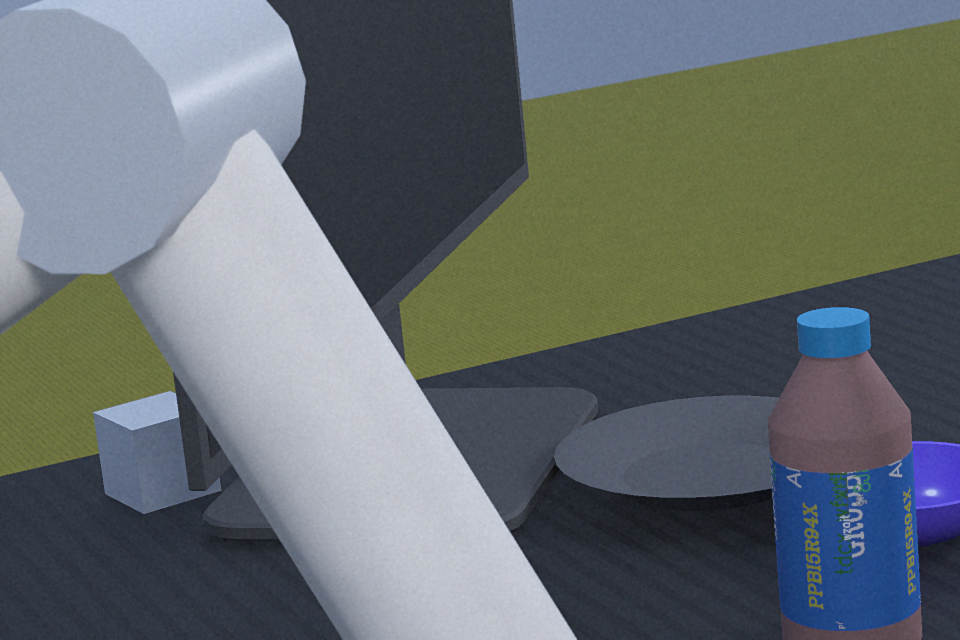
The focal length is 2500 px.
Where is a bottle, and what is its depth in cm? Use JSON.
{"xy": [843, 490], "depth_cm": 103.2}
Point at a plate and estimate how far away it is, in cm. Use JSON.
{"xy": [677, 453], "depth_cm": 132.0}
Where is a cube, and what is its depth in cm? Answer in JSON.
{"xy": [145, 454], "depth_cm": 131.6}
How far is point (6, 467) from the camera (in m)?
3.85
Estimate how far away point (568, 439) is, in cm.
131.3
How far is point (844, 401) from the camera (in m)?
1.03
